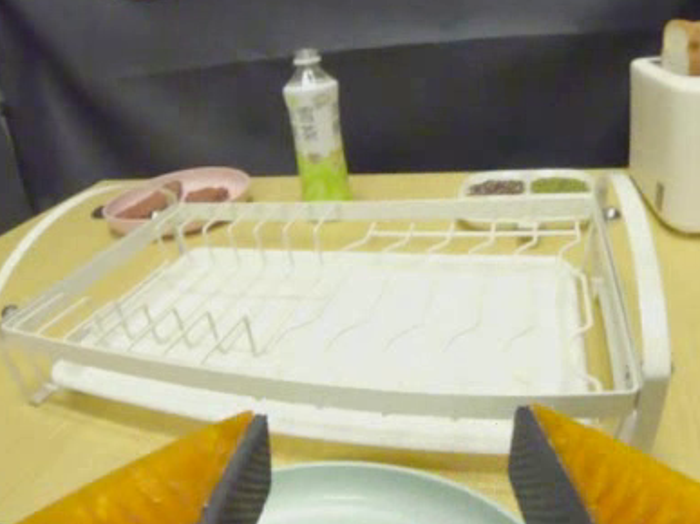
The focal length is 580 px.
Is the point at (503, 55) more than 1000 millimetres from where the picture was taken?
no
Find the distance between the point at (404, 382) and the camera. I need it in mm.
It's 359 millimetres away.
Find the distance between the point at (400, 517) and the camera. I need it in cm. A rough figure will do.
Somewhere near 25 centimetres.
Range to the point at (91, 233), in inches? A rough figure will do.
The camera is 29 inches from the point at (91, 233).
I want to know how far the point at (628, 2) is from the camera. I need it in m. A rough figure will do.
Somewhere near 0.67 metres.
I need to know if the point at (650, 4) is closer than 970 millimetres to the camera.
yes
